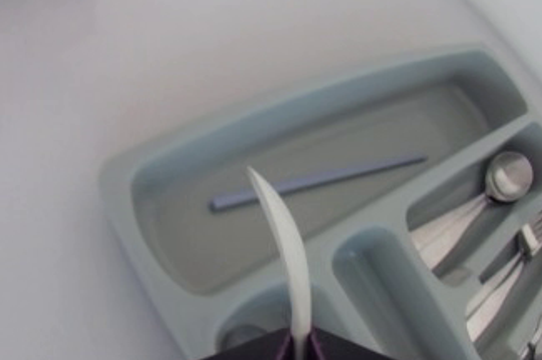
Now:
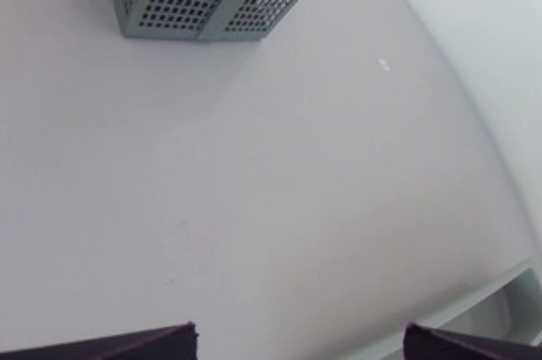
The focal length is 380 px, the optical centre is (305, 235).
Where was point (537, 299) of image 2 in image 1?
[507, 87]
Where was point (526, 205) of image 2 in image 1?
[490, 20]
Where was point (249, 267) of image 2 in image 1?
[65, 104]
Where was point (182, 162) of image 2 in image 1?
[9, 50]
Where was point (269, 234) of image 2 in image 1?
[89, 72]
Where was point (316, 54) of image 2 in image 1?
out of view
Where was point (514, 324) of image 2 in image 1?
[488, 123]
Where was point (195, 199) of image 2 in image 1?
[18, 70]
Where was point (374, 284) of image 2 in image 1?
[232, 88]
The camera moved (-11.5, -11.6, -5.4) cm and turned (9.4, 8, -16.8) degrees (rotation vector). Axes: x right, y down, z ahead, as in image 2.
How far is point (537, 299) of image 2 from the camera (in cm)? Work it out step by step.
Same point in image 1: (507, 87)
Lens distortion: too large to triangulate
Estimated depth: about 40.2 cm
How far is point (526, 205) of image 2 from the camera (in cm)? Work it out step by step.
Same point in image 1: (490, 20)
Lens distortion: too large to triangulate
Estimated depth: about 63.0 cm
